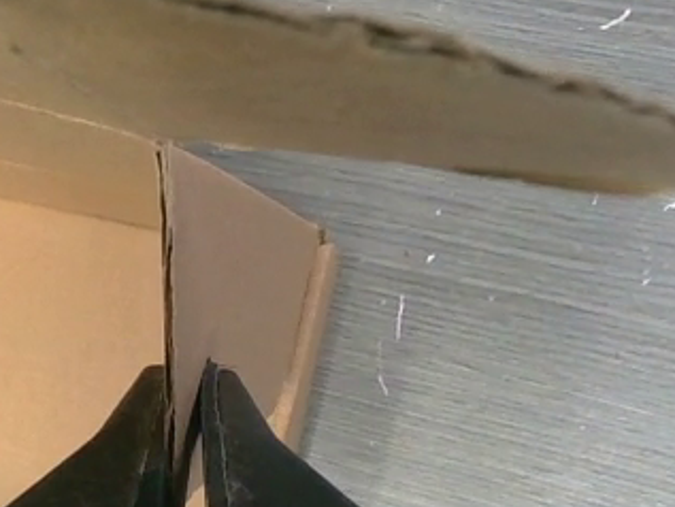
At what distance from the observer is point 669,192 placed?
323 millimetres

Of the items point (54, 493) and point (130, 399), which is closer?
point (54, 493)

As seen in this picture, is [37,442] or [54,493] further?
[37,442]

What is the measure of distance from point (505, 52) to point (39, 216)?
0.19 m

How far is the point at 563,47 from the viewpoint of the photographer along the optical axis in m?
0.34

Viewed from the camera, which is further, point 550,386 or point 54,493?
point 550,386

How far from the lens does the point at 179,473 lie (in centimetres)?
12.1

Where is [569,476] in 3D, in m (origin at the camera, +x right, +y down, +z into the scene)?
(0.082, 0.080, 0.316)

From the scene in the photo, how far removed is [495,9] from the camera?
0.34 m

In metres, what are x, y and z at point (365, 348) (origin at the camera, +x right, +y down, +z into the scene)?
(0.010, 0.036, 0.325)

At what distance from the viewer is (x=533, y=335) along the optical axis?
1.058 feet

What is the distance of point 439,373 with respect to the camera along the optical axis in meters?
0.32

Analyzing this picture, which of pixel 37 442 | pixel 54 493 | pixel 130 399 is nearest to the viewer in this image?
pixel 54 493

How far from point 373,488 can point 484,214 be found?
0.11m

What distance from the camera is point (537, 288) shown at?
12.78 inches

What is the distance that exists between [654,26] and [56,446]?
276 mm

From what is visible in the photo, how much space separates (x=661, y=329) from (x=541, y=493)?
7.3 centimetres

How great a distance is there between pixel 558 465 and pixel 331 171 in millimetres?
137

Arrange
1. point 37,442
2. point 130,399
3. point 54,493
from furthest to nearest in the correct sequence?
point 37,442 → point 130,399 → point 54,493

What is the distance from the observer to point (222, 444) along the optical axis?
0.10 meters

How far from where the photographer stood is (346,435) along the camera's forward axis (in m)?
0.32

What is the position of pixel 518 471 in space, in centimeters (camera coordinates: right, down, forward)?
(6.5, 8.0, 31.7)

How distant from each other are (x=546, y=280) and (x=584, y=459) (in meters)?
0.07
